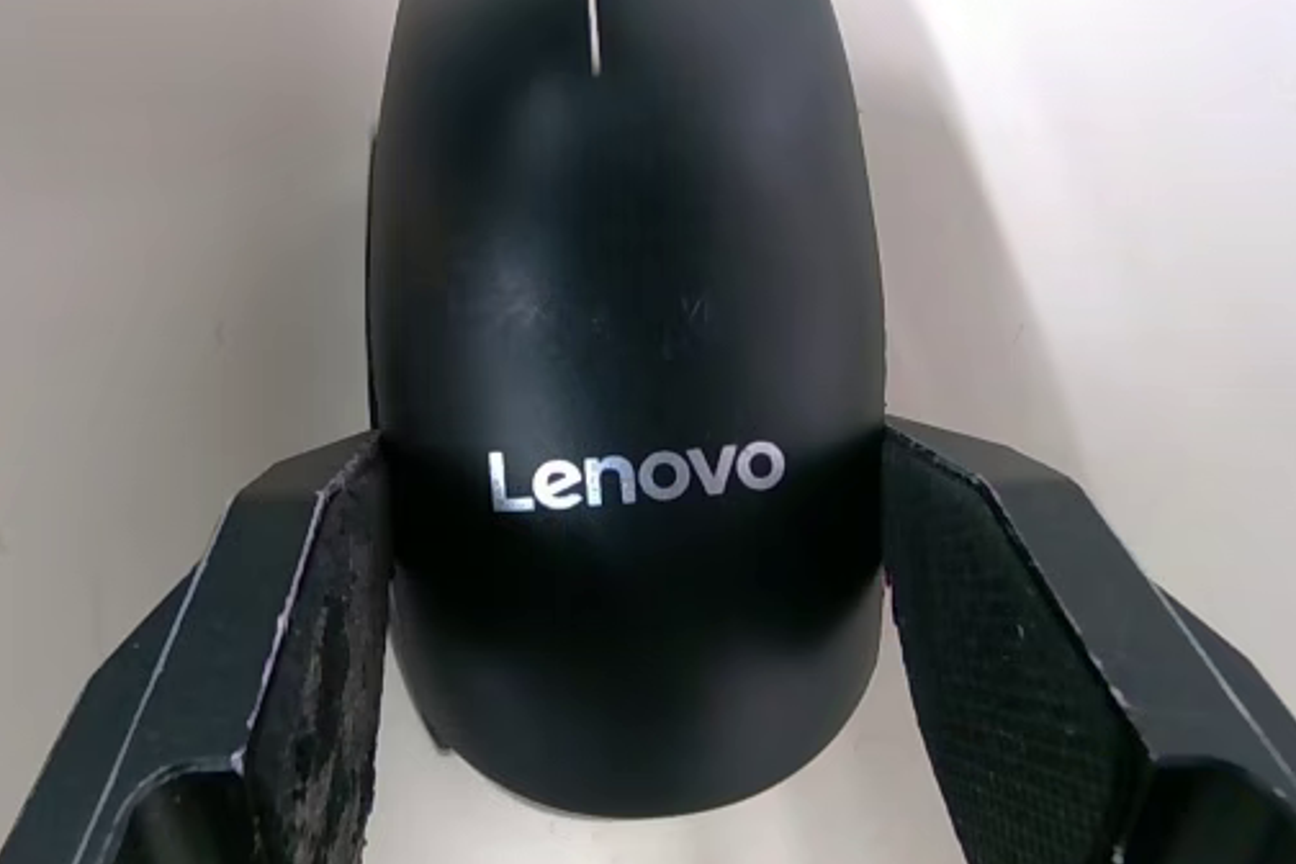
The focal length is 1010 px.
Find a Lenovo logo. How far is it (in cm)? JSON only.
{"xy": [561, 484], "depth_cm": 8.9}
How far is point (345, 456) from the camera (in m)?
0.09
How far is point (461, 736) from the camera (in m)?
0.10
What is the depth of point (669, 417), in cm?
8.9
